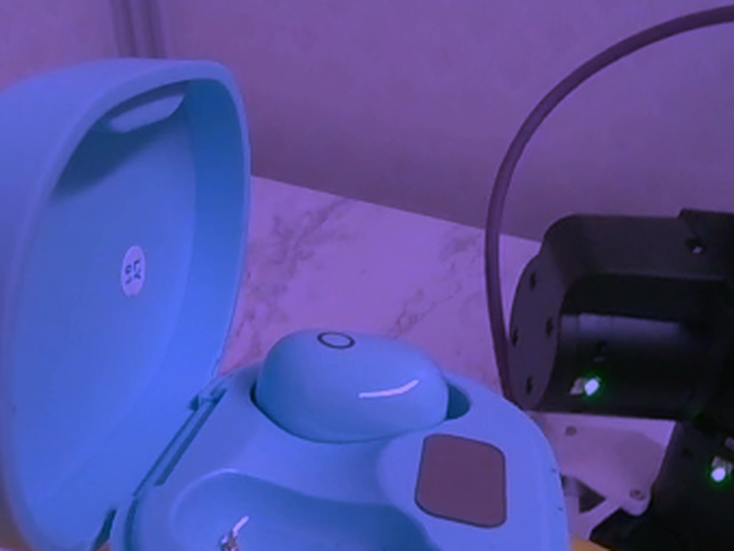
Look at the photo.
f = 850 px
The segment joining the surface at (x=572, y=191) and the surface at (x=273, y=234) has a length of 10.8 in.
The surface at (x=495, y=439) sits 3.8 in from the camera.
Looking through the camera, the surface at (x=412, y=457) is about 3.6 in away.
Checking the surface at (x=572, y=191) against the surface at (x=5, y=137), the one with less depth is the surface at (x=5, y=137).
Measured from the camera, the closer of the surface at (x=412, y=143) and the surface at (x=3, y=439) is the surface at (x=3, y=439).
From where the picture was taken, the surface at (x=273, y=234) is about 29.3 in away.
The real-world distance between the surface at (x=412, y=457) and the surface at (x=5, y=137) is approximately 2.0 in.
